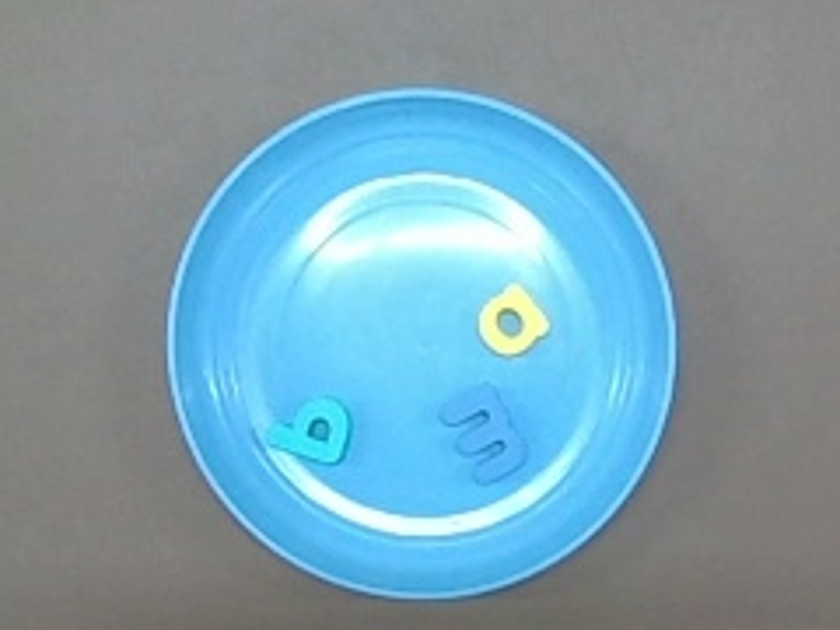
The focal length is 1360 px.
For the blue plate, the width is 19.9 centimetres.
The blue plate is at a depth of 53.9 centimetres.
